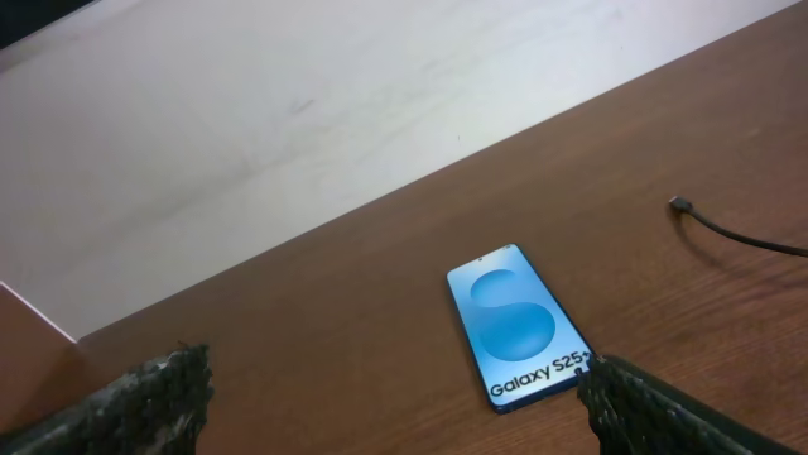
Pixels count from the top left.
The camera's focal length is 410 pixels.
Operator: How much left-right adjustment before the fingers are lined up with the phone at pixel (532,349)?
Robot: right 9.1 centimetres
Operator: how far do the fingers have to go forward to get to the phone at pixel (532,349)
Robot: 15.4 centimetres
